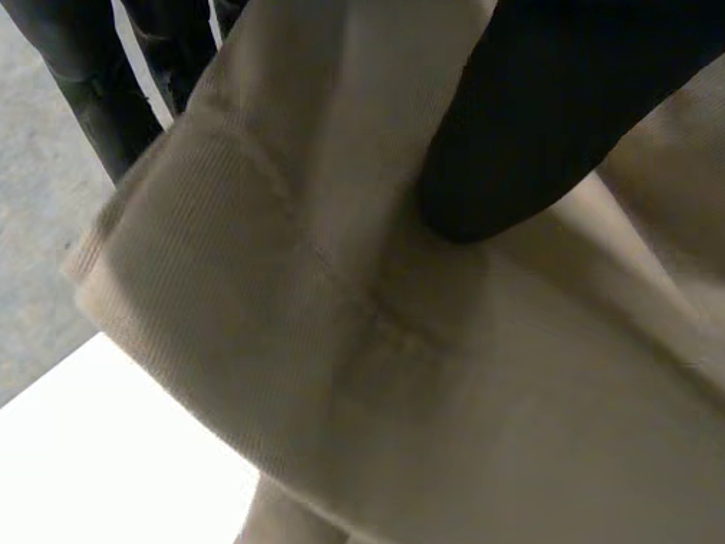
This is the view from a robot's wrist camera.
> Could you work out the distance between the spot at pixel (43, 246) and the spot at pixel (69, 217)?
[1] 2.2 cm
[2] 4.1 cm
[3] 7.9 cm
2
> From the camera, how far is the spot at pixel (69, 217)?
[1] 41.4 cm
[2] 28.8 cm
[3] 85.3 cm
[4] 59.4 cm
4
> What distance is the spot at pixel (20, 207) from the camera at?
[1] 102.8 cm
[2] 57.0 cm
2
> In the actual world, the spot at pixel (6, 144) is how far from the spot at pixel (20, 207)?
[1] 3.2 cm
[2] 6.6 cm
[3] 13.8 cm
2
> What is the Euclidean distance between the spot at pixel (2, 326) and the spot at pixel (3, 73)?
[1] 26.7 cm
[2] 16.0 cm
1
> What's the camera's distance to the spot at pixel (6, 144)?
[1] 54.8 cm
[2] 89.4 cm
1
